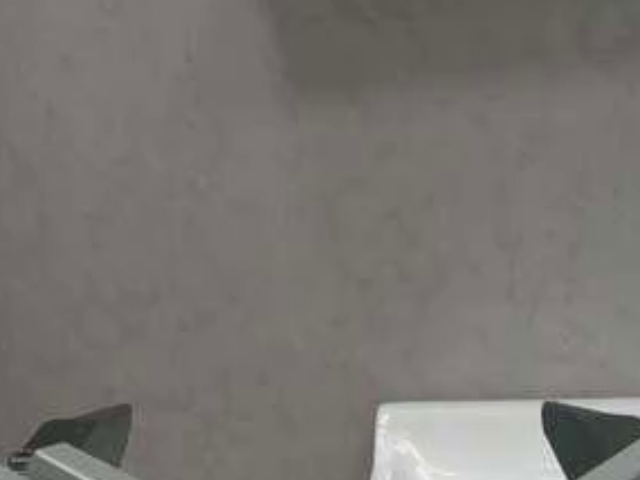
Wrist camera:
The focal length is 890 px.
What's the camera depth reading for pixel (x=510, y=202), in cm?
=> 65.5 cm
From this vantage point, how far off is pixel (x=526, y=124), in cm?
=> 64.4 cm
If you stretched a string from pixel (x=526, y=124) straight to pixel (x=324, y=297), how long would it be, in cm?
=> 20.1 cm
Find the distance between pixel (x=135, y=128) and pixel (x=59, y=61). Measure in cm.
=> 8.4 cm
